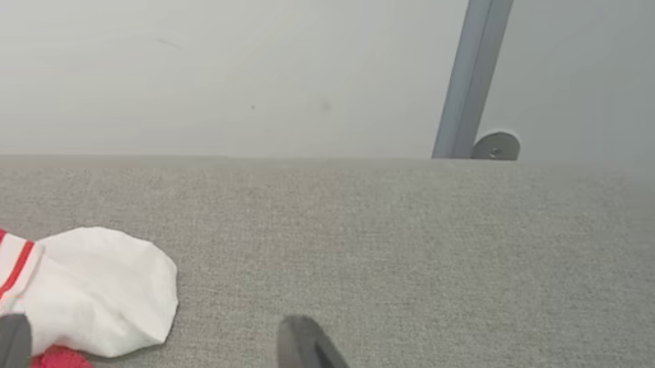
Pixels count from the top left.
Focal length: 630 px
depth of point (128, 189) Answer: It's 35.0 cm away.
Tell me how far into the scene point (196, 329) sits, measured from the camera. Answer: Close to 27.0 cm.
So which is further, point (604, 293) or point (307, 57)? Answer: The farther one is point (307, 57).
Which has more distance from the camera: point (28, 289) or point (377, 355)? Answer: Point (377, 355), by depth.
Checking: how far is point (175, 59) from my camera right now? Answer: Roughly 49.6 cm from the viewpoint.
Give the 3D distance separating point (196, 329) and point (307, 57). Answer: Around 29.5 cm, point to point.
